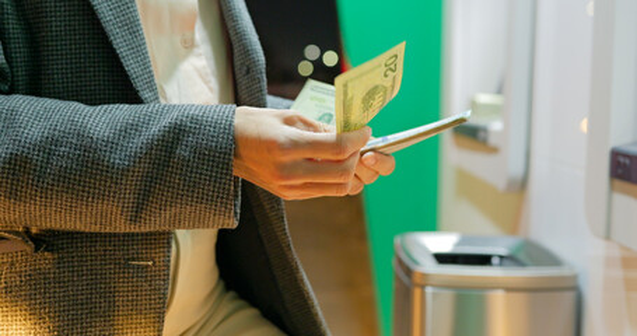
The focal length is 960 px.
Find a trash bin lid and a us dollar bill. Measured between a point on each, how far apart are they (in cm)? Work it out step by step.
Trash bin lid: at (479, 262), depth ≈ 196.0 cm
Us dollar bill: at (367, 88), depth ≈ 104.3 cm
Gap across the image ≈ 39.3 cm
Depth gap = 196.0 − 104.3 = 91.7 cm
Distance = √(gap across the image² + depth gap²) = √(39.3² + 91.7²) = 99.8 cm
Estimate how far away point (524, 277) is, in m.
1.70
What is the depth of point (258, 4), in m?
2.21
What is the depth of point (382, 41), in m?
2.31
